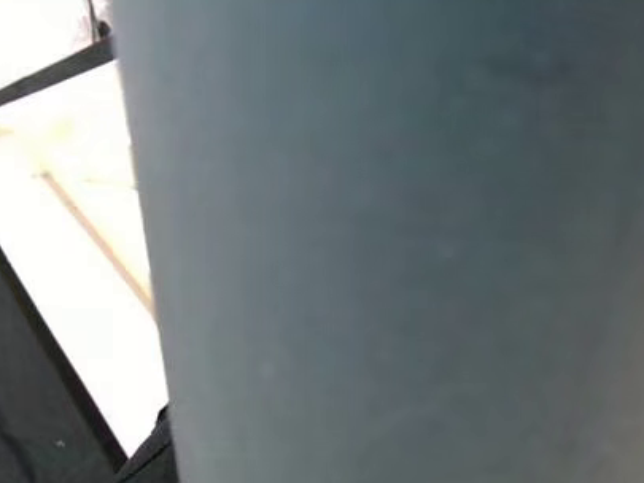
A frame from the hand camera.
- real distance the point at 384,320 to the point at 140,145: 22 mm
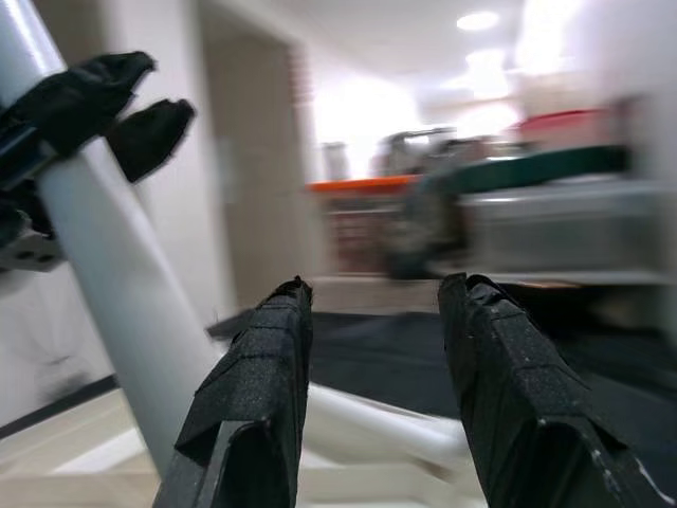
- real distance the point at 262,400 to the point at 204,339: 136 mm
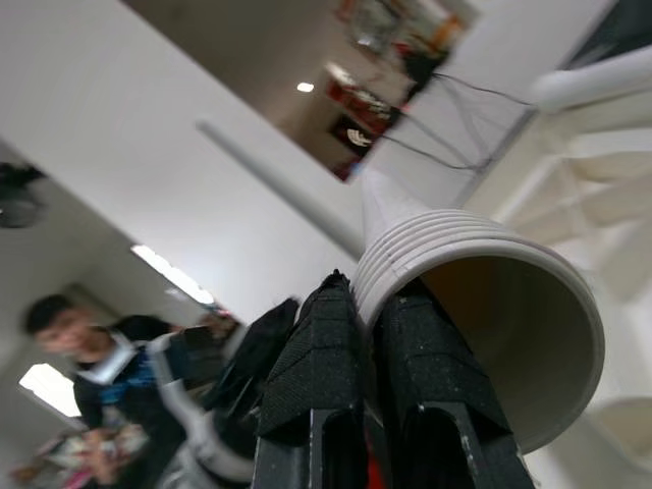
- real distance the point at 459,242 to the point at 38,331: 1413 mm
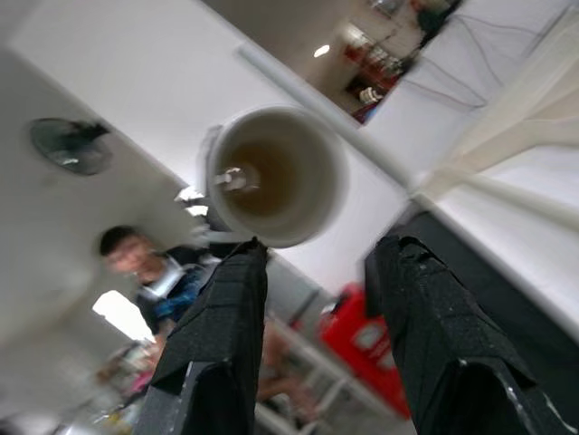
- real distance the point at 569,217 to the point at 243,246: 286 mm
